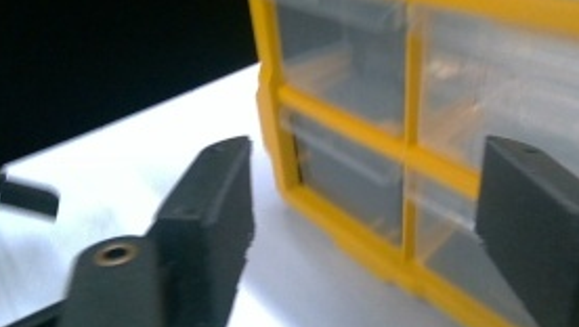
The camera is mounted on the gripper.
is pixel (523, 68) more distant from the lens than pixel (202, 296)
Yes or no?
Yes
how far is pixel (422, 72) from pixel (229, 164) in real life
6.5 in
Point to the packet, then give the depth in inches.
Packet not visible
Find a cabinet and give the pixel.
(510, 3)
